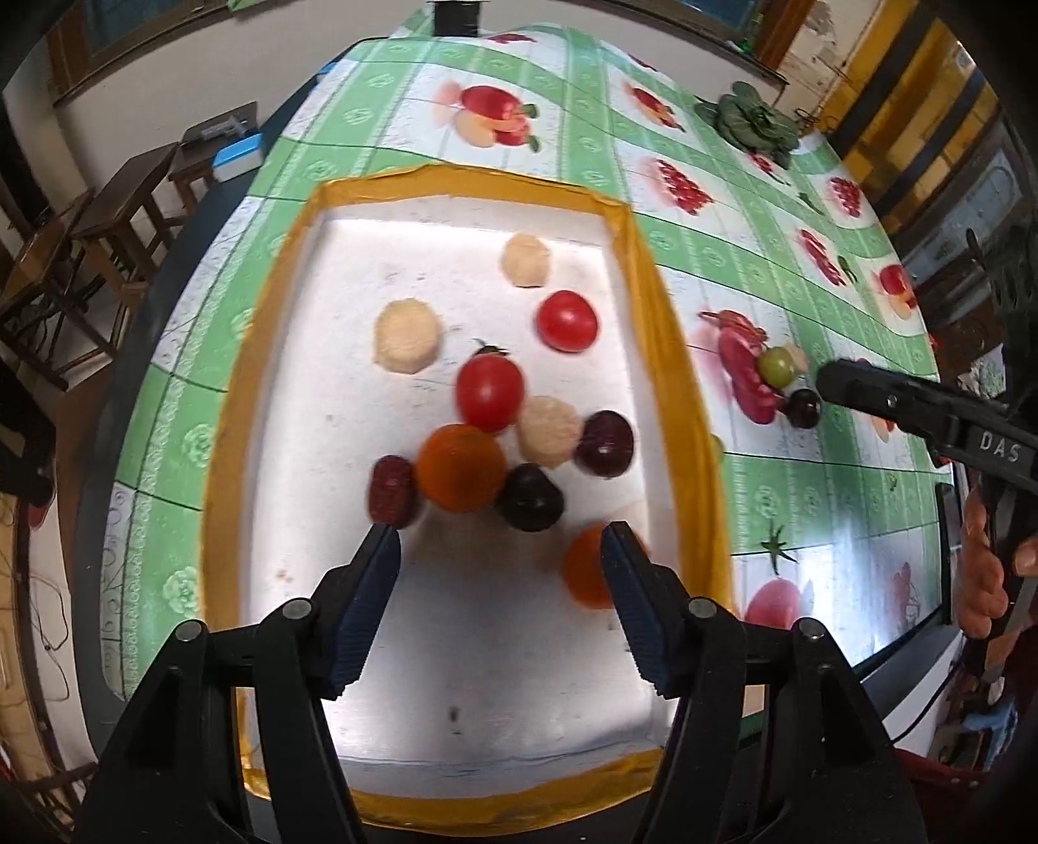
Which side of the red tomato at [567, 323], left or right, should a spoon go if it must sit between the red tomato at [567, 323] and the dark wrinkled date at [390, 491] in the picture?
Left
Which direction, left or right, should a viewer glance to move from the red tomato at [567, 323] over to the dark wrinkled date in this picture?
Left
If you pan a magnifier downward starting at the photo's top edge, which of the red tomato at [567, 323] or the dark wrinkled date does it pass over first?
The red tomato
